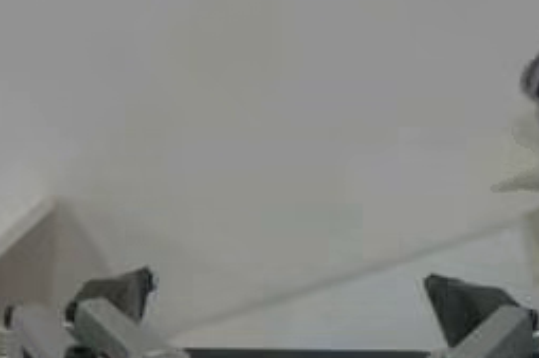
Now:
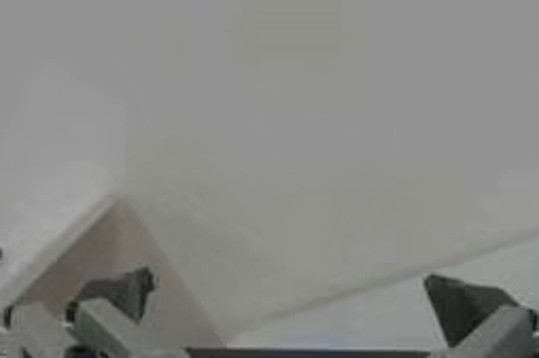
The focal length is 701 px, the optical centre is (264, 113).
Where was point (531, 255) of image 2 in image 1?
[461, 260]
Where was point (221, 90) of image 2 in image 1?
[162, 95]
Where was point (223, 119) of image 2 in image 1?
[164, 125]
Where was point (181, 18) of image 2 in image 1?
[123, 23]
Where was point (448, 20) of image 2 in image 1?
[385, 31]
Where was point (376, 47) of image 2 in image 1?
[315, 56]
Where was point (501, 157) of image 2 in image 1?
[434, 165]
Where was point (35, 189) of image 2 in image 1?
out of view
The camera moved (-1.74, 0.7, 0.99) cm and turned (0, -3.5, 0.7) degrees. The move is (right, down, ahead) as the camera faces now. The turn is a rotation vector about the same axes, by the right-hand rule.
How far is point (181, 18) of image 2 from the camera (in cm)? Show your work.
Match in image 1: (123, 23)
Lens distortion: small
With the camera's turn undone = (123, 23) rotated by (0, 3.5, -0.7) degrees = (166, 25)
Parallax in x = 166 - 181 = -15 px
Pixels from centre = 166 - 264 = -98 px
Depth = (focal length * move right - pixels from centre * move ahead) / parallax = (701 * (-1.74) - (-98) * 0.99) / (-15) = (-1219.74 - (-97.02)) / (-15) = -1122.72 / (-15) = 74.8 cm
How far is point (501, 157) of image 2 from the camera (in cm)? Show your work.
Match in image 1: (434, 165)
Lens distortion: small
With the camera's turn undone = (434, 165) rotated by (0, 3.5, -0.7) degrees = (481, 164)
Parallax in x = 481 - 501 = -20 px
Pixels from centre = 481 - 264 = 217 px
Depth = (focal length * move right - pixels from centre * move ahead) / parallax = (701 * (-1.74) - 217 * 0.99) / (-20) = (-1219.74 - 214.83) / (-20) = -1434.57 / (-20) = 71.7 cm
